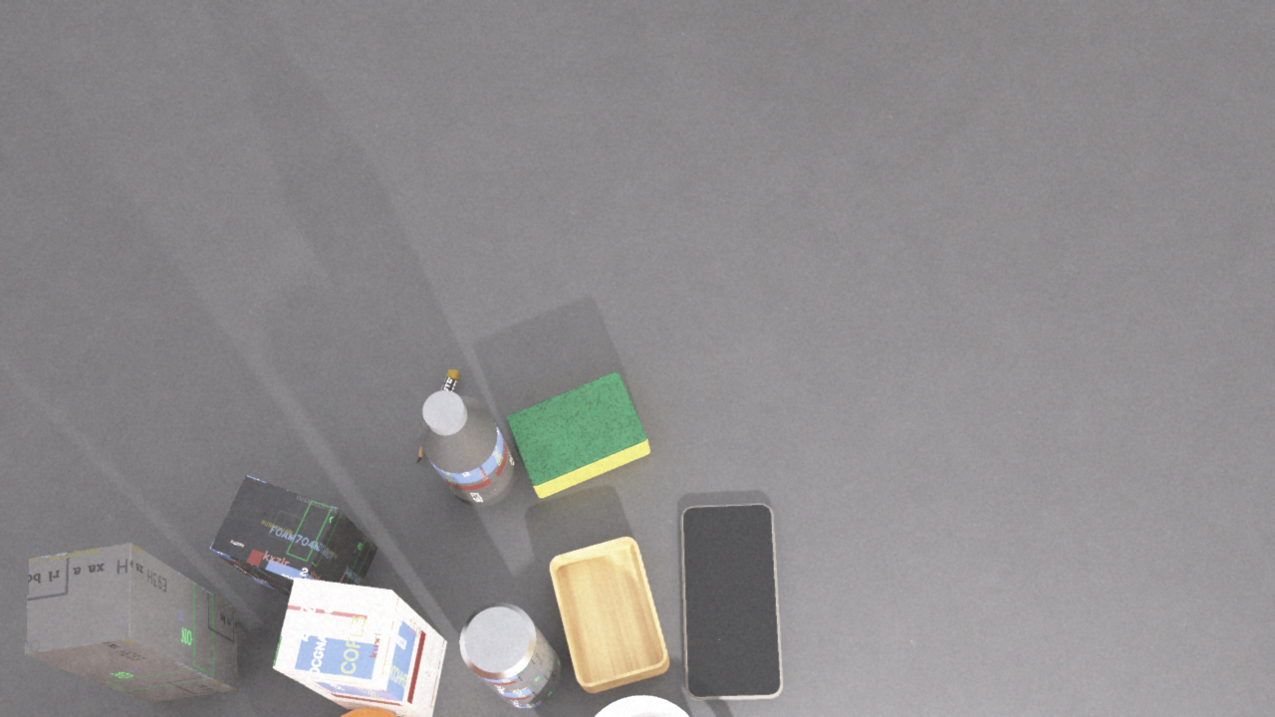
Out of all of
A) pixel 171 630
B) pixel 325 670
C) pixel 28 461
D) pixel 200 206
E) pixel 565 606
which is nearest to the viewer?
pixel 325 670

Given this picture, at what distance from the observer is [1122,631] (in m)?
1.055

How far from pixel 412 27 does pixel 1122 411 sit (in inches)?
28.55

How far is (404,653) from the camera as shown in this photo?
0.983 metres

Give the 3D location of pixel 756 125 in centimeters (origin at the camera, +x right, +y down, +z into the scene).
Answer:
(10.6, -20.7, 125.1)

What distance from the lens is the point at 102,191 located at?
50.60 inches

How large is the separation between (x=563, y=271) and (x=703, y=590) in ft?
1.005

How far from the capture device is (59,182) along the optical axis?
129.3 centimetres

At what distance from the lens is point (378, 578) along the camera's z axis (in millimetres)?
1122

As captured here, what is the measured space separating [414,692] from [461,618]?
9.5 centimetres

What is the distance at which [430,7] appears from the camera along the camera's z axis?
1.332 metres

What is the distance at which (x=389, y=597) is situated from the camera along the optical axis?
36.78 inches

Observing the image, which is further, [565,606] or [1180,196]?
[1180,196]

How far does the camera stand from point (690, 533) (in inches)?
43.49

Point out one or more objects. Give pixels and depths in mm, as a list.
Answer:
- tray [609, 614]: 1091 mm
- sponge [578, 434]: 1113 mm

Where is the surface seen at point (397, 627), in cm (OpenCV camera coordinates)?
(-16.4, 18.4, 96.0)

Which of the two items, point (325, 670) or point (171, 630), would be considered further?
point (171, 630)

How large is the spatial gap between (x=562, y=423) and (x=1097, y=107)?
0.547m
